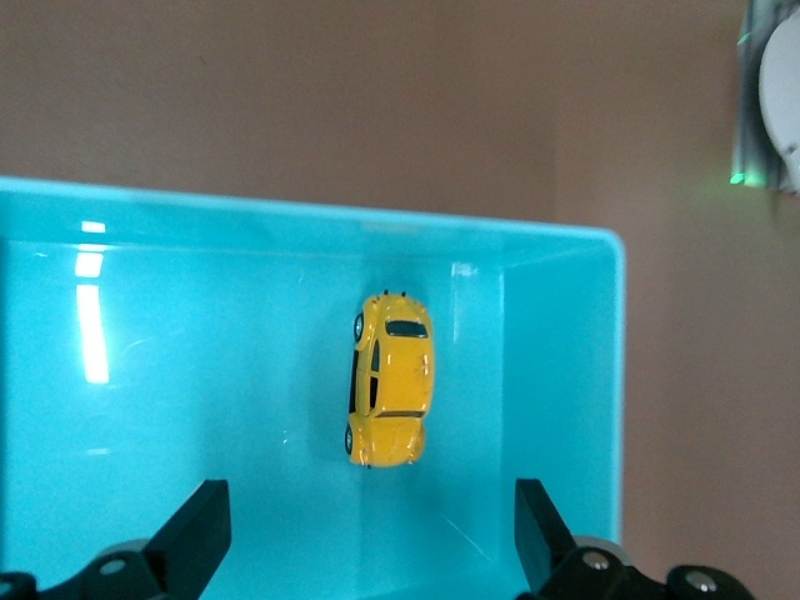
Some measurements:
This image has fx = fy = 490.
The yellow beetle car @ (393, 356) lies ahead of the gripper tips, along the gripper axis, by 9.6 centimetres.
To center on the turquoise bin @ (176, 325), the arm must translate left.
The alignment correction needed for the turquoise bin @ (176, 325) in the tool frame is 11.2 centimetres left and 4.3 centimetres up.
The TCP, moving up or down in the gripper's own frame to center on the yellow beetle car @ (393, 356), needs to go 2.7 centimetres up.
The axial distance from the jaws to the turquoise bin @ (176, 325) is 9.9 centimetres.
